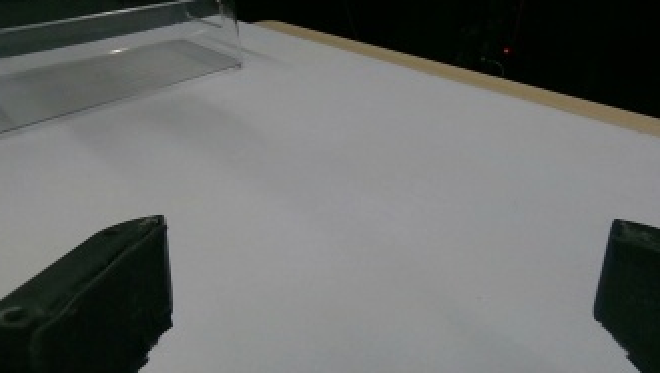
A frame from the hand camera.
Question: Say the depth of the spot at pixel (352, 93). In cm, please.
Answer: 42.5

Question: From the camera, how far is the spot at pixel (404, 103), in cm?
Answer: 40.2

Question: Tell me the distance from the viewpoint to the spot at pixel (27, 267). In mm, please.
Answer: 231

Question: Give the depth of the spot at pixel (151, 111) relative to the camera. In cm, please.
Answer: 39.5

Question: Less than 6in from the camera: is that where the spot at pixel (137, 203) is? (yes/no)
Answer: no

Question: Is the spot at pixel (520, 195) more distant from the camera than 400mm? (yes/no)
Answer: no

